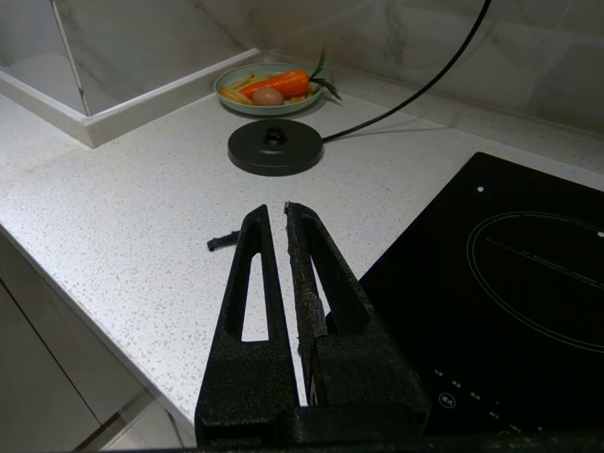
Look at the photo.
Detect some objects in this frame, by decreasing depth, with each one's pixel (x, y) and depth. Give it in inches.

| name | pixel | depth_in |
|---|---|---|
| light green plate | [237, 74] | 30.7 |
| orange carrot | [295, 82] | 27.5 |
| brown egg | [263, 96] | 26.6 |
| small black plastic piece | [275, 146] | 23.0 |
| small black plastic piece | [229, 241] | 18.2 |

